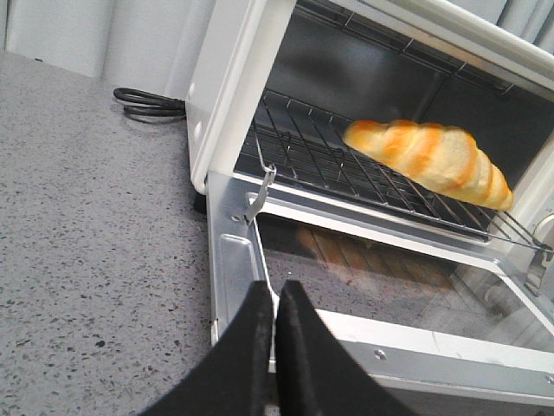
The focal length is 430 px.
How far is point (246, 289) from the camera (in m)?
0.214
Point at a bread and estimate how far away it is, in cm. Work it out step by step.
Pixel: (439, 156)
Edge pixels: (349, 127), (505, 179)
Size in pixels = sqrt((505 - 349)^2 + (179 - 127)^2) = 164 px
True size: about 13.8 cm
Distance from the camera = focal length * true size / size in pixels = 430 * 13.8 / 164 = 36.2 cm
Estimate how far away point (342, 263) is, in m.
0.344
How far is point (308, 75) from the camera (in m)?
0.539
